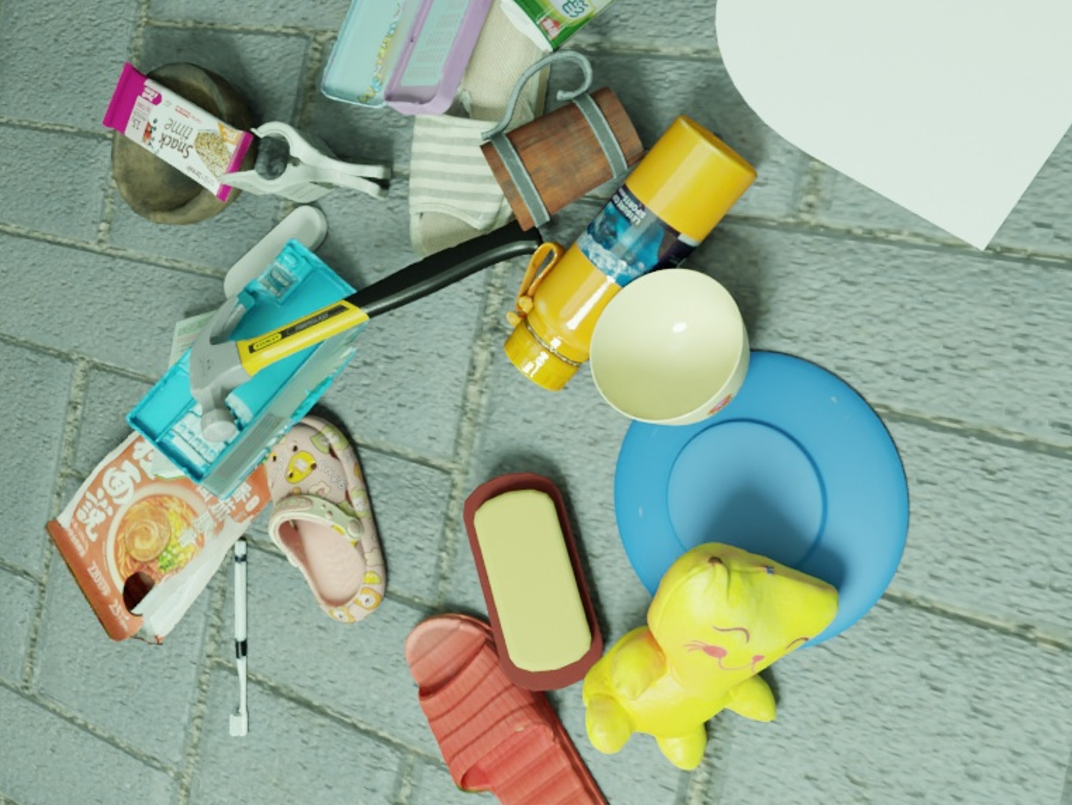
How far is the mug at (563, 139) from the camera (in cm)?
103.7
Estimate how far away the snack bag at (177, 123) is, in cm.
125.6
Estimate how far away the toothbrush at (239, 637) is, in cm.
125.1
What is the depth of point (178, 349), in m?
1.24
